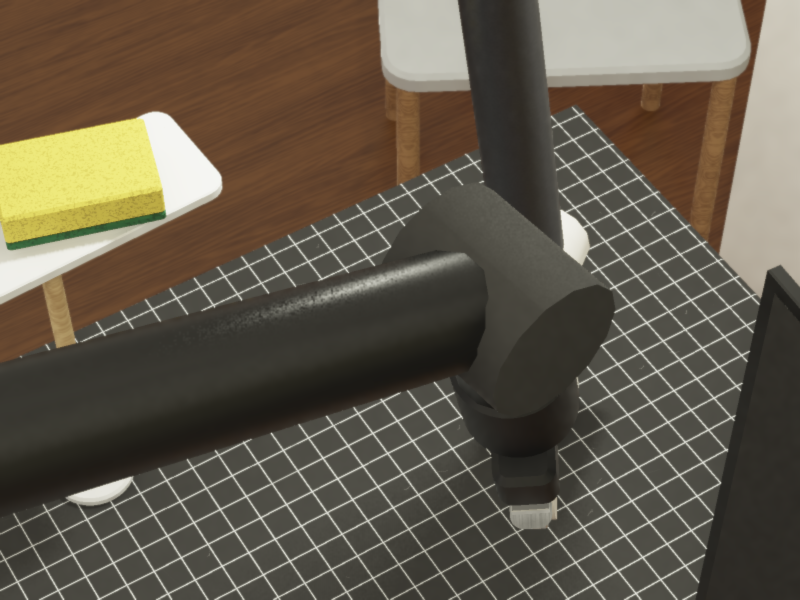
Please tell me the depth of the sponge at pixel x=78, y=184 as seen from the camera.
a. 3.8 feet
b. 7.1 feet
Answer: a
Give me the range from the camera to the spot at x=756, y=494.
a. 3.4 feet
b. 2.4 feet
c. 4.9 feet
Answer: a
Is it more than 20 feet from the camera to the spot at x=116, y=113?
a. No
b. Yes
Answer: a
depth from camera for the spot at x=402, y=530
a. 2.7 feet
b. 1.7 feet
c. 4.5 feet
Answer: c
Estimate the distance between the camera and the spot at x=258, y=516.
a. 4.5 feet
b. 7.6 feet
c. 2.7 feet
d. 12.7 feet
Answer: a
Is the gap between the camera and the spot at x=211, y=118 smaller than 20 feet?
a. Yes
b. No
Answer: a
